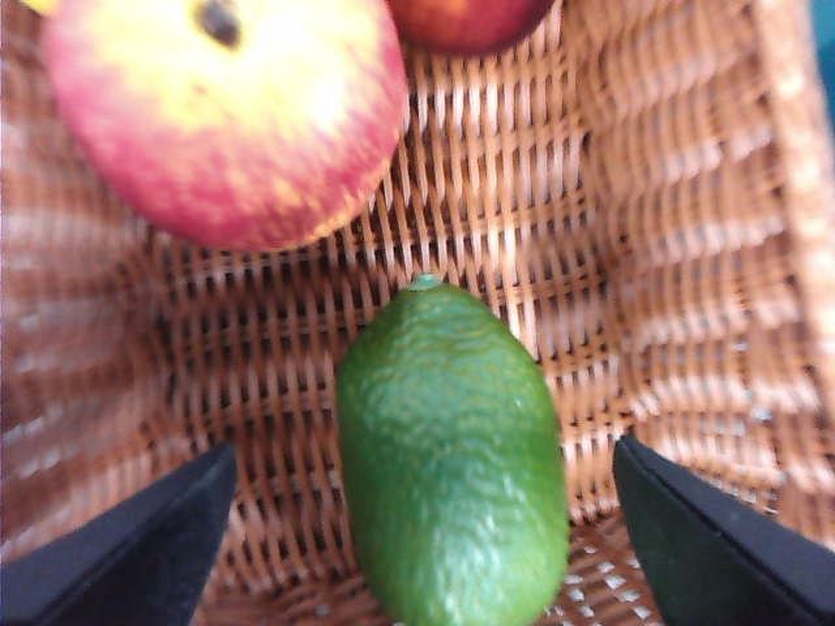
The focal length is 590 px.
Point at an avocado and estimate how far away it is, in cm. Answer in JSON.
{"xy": [450, 455], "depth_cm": 11.8}
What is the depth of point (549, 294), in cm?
18.0
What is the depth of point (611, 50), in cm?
16.7
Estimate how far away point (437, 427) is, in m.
0.119
